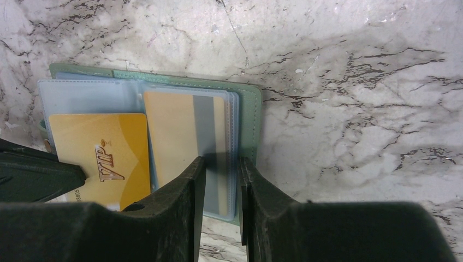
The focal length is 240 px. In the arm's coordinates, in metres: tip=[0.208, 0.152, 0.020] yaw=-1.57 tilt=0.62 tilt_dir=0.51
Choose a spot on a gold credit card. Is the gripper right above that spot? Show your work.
Gold credit card: at (100, 139)
Going straight down, the gripper lands at: (222, 161)
Error right in the image ≈ -0.076 m
Error up in the image ≈ 0.012 m
Image right, in the arm's axes = (cos(yaw), sin(yaw)) = (cos(-1.57), sin(-1.57)) = (0.001, -1.000)
Image up, in the arm's axes = (-sin(yaw), cos(yaw)) = (1.000, 0.001)
Move = error right · image right + error up · image up = -0.076 · (0.001, -1.000) + 0.012 · (1.000, 0.001) = (0.012, 0.076) m
Target = tip + move = (0.208, 0.152) + (0.012, 0.076) = (0.220, 0.228) m
Distance to move = √(0.012² + 0.076²) = 0.077 m
Lined up (within 0.02 m)? 0.077 ≥ 0.02, so no
